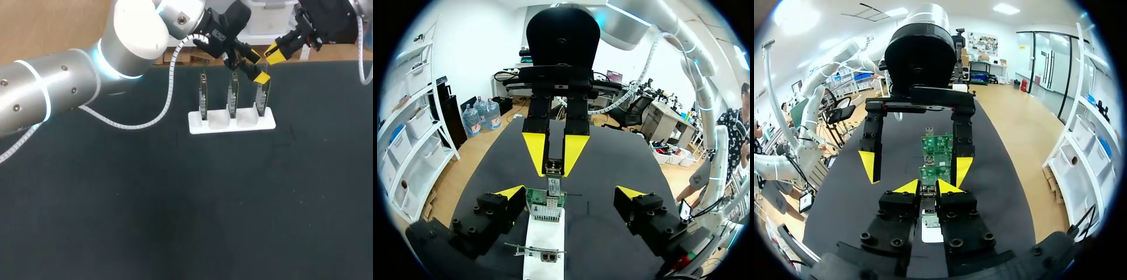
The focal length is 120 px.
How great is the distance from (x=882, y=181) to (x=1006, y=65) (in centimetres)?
482.2

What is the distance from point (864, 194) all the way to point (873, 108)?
287mm

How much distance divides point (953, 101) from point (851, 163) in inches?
17.31

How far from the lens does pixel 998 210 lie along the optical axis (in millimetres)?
231

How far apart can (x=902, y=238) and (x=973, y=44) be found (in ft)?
15.056

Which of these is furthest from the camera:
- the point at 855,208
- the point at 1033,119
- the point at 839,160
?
the point at 1033,119

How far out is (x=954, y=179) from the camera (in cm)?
12.7

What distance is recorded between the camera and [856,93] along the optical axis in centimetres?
366.2

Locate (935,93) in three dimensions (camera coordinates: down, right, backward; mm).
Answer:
(-49, 3, -136)

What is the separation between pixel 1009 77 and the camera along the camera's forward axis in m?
3.549

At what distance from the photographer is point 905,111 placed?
0.160 m

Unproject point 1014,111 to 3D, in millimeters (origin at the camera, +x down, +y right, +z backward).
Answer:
(-508, 1624, -2036)

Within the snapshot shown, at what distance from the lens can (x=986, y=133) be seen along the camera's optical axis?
46.5cm

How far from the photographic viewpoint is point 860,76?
11.422 feet

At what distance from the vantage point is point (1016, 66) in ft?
10.484

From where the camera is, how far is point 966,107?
0.457ft

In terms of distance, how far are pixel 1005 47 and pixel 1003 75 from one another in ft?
3.688

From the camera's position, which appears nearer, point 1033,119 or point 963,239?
point 963,239

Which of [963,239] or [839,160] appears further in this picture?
[839,160]

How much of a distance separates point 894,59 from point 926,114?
0.525m

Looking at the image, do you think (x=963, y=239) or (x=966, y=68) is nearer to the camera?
(x=963, y=239)

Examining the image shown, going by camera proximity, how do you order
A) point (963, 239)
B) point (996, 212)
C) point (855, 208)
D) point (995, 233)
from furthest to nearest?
point (855, 208), point (996, 212), point (995, 233), point (963, 239)

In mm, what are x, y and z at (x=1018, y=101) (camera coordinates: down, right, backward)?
(-837, 2044, -2371)
